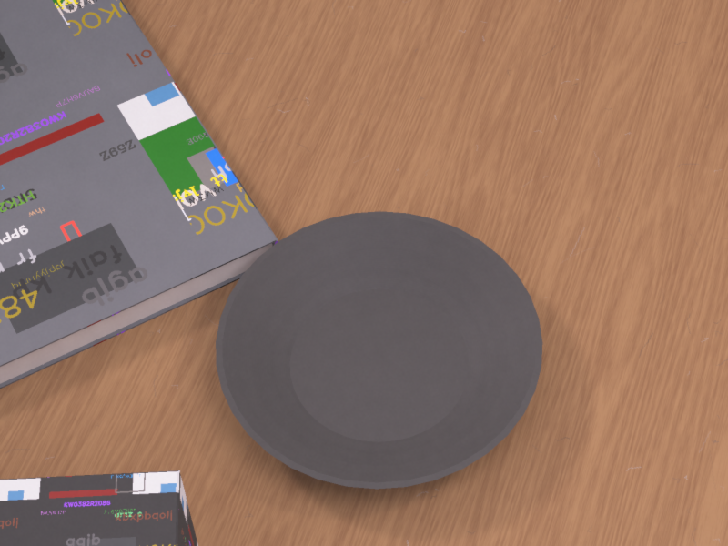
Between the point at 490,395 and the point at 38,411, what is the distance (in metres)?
0.206

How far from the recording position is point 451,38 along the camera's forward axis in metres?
0.852

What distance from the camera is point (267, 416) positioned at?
2.312 feet

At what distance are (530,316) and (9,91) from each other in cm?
29.5

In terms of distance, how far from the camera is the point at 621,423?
0.716 metres

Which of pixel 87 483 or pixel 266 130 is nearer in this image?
pixel 87 483

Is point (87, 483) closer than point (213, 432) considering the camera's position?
Yes

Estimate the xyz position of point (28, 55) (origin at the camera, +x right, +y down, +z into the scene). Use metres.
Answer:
(-0.175, -0.113, 0.828)

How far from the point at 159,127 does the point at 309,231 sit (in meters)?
0.104

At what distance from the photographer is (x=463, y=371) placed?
0.729 m

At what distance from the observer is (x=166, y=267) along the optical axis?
0.749 metres

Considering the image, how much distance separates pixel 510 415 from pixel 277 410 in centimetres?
10.4

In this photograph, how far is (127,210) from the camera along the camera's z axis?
2.523 feet

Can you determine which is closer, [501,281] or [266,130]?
[501,281]

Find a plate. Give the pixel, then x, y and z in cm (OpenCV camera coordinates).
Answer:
(379, 349), at (0.7, 3.6, 73.7)

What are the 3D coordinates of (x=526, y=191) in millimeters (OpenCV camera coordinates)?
(81, -41, 792)

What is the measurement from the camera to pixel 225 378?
70.9cm

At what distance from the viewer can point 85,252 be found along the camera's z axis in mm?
755
